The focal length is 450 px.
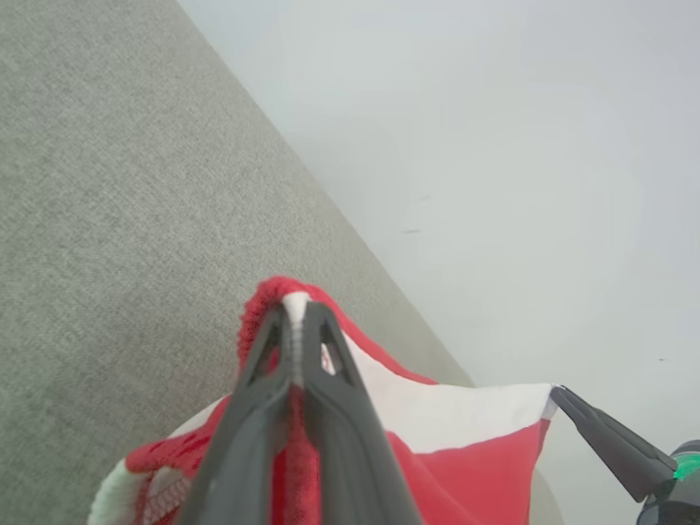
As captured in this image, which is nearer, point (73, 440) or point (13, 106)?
point (73, 440)

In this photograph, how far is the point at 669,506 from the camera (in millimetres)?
272

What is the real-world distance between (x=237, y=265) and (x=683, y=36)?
1.592ft

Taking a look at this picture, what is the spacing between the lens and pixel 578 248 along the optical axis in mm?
575

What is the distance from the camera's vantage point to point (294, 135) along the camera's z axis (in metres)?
0.505

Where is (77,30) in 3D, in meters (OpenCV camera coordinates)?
(-0.118, -0.102, 0.189)

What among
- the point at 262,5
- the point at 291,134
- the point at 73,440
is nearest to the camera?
the point at 73,440

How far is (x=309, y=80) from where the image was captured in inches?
18.75

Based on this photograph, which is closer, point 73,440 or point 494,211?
point 73,440

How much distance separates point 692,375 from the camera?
0.681 m

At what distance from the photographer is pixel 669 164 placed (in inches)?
20.59

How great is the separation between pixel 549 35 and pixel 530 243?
22.4 cm

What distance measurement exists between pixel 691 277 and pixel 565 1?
37.3 centimetres

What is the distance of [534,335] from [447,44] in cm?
39.9

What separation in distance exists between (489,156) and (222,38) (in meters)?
0.305

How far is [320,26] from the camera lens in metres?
0.451

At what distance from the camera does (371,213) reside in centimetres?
55.4

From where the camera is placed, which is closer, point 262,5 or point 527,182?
point 262,5

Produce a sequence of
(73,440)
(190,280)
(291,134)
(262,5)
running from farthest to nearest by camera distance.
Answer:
(291,134) → (262,5) → (190,280) → (73,440)

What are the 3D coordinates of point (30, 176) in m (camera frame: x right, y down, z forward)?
(-0.102, -0.028, 0.134)

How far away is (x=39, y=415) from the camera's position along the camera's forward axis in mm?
106

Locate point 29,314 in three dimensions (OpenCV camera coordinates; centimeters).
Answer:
(-9.0, 1.4, 11.4)

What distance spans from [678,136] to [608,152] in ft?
0.217
